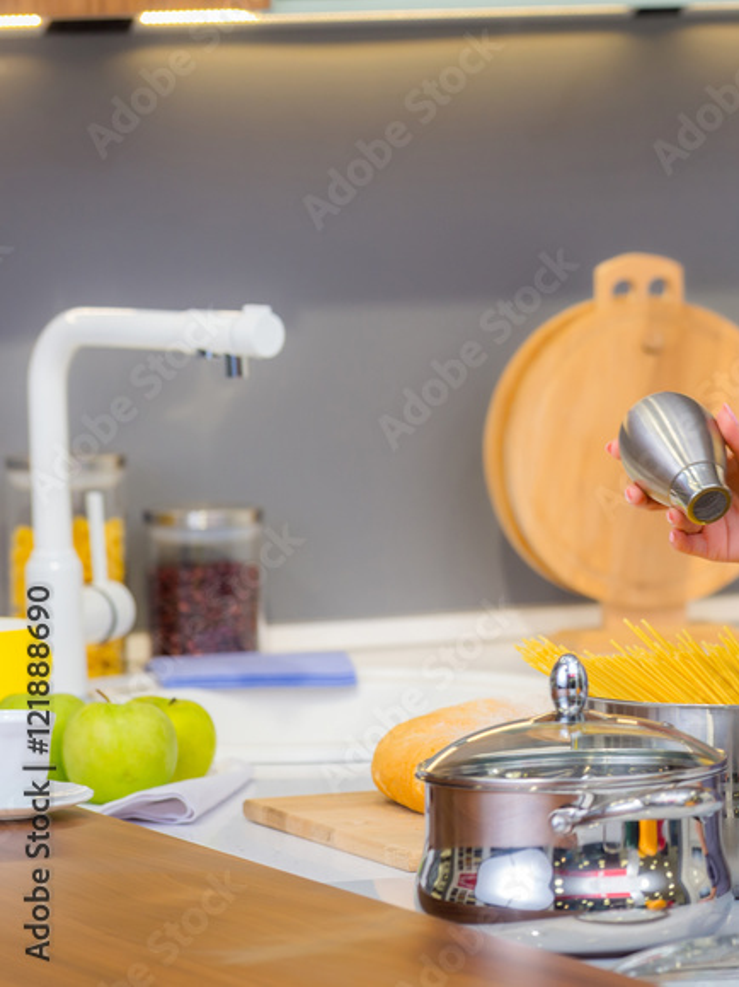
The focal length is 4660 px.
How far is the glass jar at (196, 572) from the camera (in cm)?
405.3
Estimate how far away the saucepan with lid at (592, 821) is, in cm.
290.9
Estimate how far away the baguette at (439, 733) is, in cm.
330.1
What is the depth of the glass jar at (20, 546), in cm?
404.1
